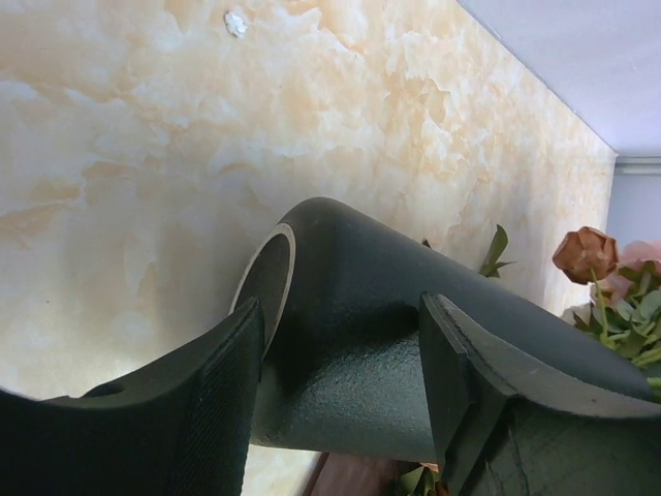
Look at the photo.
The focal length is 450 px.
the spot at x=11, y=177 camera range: 14.8 cm
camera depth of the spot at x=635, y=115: 56.4 cm
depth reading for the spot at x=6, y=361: 15.4 cm
